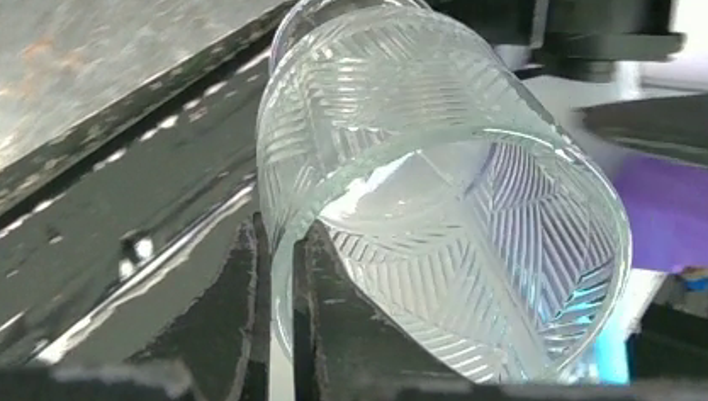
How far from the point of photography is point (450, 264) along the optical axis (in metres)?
0.170

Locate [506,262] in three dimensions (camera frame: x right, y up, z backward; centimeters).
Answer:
(3.3, -1.3, -16.4)

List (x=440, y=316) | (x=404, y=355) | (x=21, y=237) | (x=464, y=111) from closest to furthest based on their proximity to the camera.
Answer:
(x=404, y=355) < (x=464, y=111) < (x=440, y=316) < (x=21, y=237)

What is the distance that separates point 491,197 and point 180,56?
0.768ft

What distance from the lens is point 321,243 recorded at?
0.127 meters

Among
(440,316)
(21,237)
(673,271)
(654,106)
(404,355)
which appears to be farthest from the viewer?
(673,271)

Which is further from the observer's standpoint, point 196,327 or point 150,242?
point 150,242

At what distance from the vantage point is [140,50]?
1.116 feet

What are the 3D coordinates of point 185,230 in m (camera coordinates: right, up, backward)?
(-0.089, -0.015, -0.383)

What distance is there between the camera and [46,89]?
12.19 inches

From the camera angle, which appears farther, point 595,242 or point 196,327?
point 595,242

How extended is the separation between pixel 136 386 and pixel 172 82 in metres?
0.342

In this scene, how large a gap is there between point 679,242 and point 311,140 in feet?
2.416

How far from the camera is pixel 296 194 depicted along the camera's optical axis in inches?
4.97

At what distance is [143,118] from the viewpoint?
351mm

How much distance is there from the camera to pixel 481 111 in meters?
0.129

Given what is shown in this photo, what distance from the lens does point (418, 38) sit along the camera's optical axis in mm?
152

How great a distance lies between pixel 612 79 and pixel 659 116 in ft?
0.838

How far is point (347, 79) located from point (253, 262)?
0.145 feet

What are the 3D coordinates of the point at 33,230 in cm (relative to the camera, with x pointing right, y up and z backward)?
(-14.3, -1.3, -31.9)

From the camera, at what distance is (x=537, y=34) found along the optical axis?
0.448 meters

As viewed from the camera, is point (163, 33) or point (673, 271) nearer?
point (163, 33)

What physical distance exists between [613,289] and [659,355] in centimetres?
325.3
